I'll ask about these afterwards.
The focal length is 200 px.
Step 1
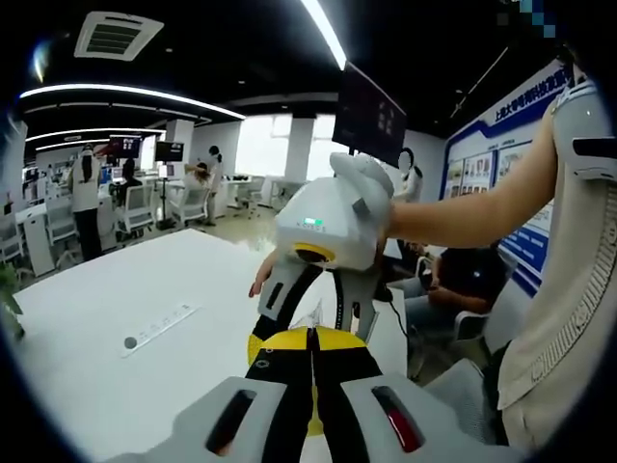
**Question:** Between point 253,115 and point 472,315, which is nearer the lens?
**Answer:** point 472,315

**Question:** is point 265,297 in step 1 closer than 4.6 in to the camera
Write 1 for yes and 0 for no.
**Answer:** 0

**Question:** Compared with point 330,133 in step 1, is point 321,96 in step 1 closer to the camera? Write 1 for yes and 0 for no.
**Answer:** 1

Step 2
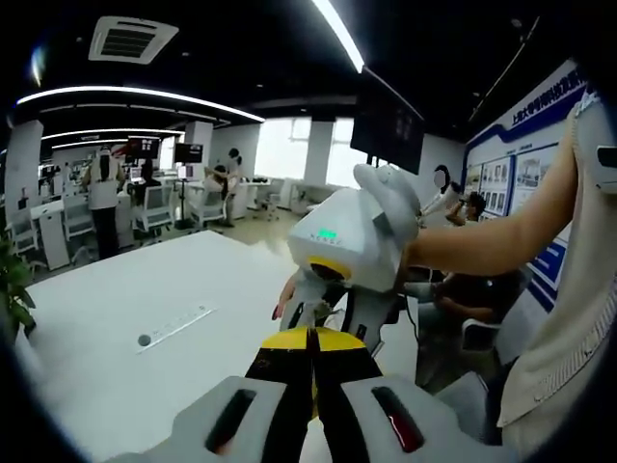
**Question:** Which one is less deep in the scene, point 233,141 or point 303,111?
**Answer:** point 303,111

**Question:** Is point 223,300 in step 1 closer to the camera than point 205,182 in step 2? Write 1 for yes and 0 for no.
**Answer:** 1

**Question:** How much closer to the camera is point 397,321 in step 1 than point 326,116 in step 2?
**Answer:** 162.4 in

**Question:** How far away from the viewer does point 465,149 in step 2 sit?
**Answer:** 133.2 in

